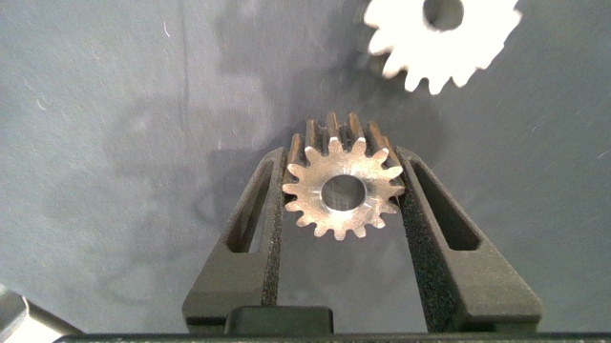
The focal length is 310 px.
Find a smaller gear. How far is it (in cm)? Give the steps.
Position in the image: (339, 195)
Endpoints: (286, 165), (404, 188)
Apparent span = √((404 − 286)² + (188 − 165)²) = 120 px
Actual span ≈ 4.0 cm
Distance from the camera = focal length × actual span / apparent span = 310 × 4.0 / 120 = 10.3 cm
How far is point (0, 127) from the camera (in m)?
0.142
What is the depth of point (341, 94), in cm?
13.6
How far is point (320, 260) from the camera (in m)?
0.173
